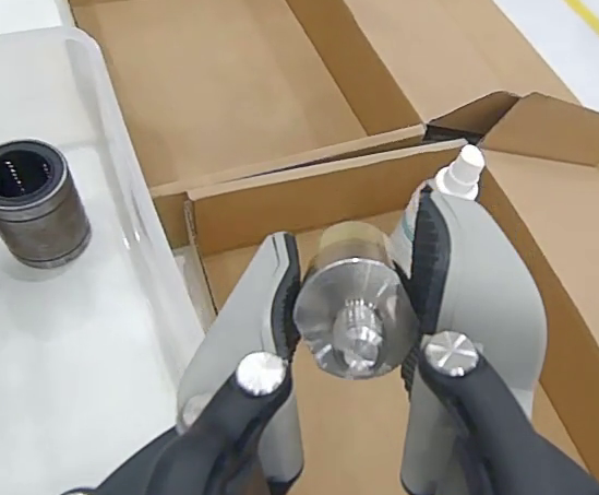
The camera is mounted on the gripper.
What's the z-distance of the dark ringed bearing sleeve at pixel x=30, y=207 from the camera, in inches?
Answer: 12.3 in
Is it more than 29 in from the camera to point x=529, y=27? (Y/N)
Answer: Y
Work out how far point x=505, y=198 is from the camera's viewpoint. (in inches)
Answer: 14.1 in
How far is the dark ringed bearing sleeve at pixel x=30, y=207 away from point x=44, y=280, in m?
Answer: 0.071 m
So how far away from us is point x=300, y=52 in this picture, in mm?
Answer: 502 mm
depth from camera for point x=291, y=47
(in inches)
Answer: 19.8 in
